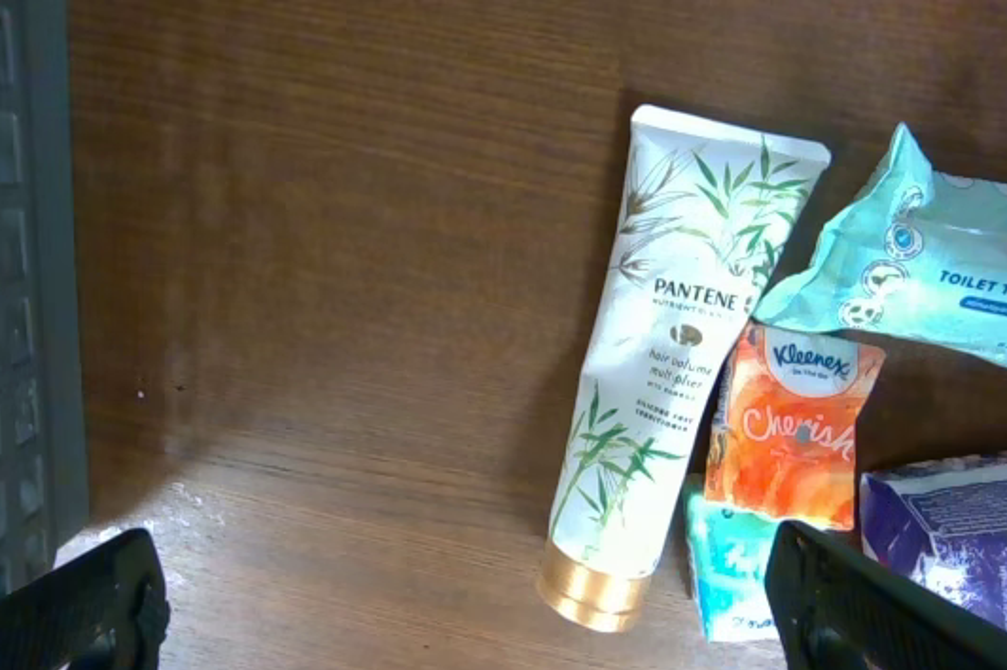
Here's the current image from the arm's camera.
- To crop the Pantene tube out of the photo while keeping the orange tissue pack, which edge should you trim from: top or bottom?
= top
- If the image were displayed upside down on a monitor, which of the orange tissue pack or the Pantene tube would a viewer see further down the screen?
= the Pantene tube
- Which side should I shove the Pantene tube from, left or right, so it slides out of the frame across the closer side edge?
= left
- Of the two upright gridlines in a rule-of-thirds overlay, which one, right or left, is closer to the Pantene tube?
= right
